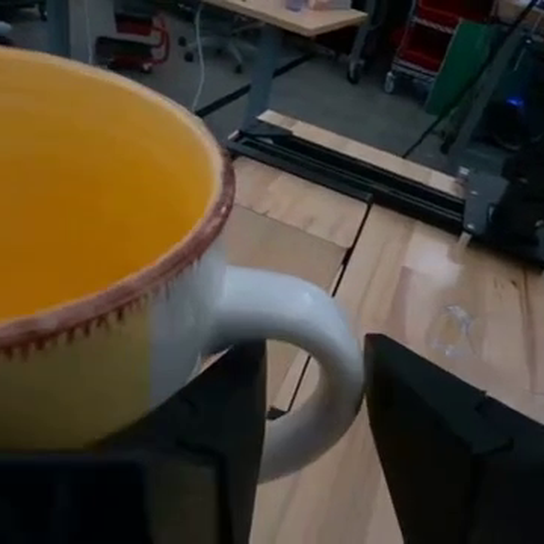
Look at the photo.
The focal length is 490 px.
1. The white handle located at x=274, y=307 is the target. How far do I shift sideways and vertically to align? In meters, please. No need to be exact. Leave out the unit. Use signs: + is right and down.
[-0.01, -0.02]
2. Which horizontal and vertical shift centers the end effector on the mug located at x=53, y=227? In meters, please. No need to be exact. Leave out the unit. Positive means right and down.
[-0.07, -0.02]
